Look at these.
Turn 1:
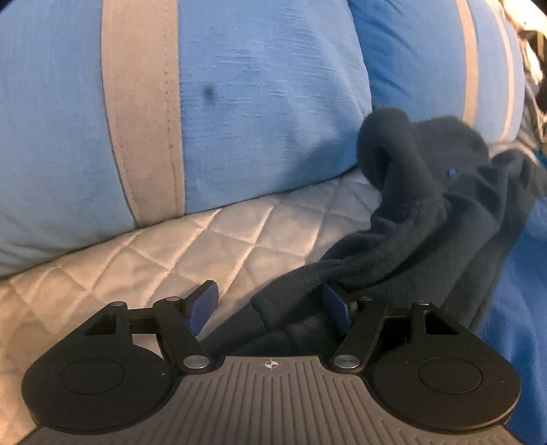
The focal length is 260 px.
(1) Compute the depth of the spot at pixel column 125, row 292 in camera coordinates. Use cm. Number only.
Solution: 14.8
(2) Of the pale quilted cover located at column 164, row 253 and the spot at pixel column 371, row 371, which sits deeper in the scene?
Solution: pale quilted cover located at column 164, row 253
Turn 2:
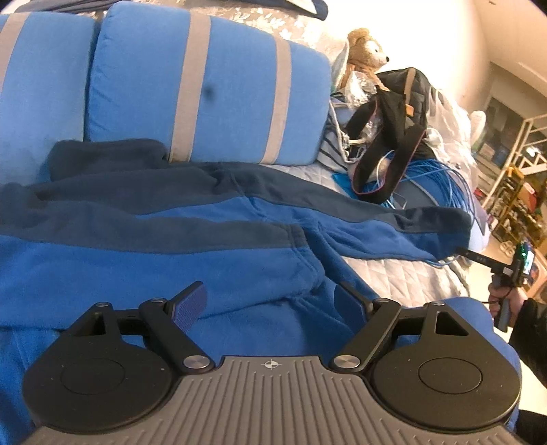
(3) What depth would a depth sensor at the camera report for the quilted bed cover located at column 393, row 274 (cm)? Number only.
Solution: 41.6
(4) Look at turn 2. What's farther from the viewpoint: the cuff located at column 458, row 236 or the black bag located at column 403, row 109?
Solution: black bag
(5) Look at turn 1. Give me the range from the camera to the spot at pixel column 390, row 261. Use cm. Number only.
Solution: 12.1
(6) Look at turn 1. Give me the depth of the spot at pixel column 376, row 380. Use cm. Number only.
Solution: 5.1
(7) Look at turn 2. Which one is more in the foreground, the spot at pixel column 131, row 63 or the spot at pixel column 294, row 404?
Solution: spot at pixel column 294, row 404
